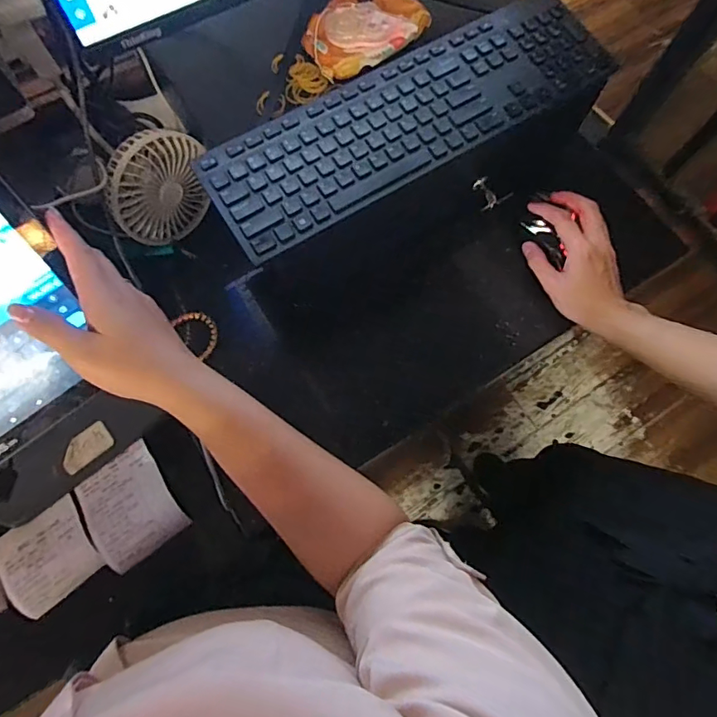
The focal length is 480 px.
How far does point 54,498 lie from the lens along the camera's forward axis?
486 millimetres

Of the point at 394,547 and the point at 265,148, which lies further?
the point at 265,148

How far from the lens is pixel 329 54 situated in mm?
485

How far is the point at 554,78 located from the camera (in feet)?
1.577

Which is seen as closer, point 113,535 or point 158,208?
point 113,535

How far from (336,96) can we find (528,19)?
0.229 meters

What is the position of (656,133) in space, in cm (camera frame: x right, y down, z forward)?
(88.5, -66.8, 139.3)

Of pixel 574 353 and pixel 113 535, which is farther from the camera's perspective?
pixel 574 353

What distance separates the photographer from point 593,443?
1.397 m

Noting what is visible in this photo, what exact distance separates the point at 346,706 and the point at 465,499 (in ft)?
3.892

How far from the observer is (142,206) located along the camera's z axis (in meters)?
0.500

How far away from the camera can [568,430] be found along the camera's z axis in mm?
1387

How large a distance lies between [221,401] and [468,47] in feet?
1.427

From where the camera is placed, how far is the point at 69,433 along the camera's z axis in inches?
19.20

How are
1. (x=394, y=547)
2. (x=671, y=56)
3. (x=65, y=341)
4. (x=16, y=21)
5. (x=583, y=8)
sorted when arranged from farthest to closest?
1. (x=583, y=8)
2. (x=671, y=56)
3. (x=16, y=21)
4. (x=394, y=547)
5. (x=65, y=341)

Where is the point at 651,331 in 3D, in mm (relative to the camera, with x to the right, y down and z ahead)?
(292, -27, 478)

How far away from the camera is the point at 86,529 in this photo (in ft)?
1.549

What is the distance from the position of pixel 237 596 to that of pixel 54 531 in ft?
0.612

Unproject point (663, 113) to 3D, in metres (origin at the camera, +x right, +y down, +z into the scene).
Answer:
(0.891, -0.716, 1.368)

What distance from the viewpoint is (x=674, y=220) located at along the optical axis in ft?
4.727

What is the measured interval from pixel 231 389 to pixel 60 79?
15.07 inches

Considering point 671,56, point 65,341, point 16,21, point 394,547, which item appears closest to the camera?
point 65,341
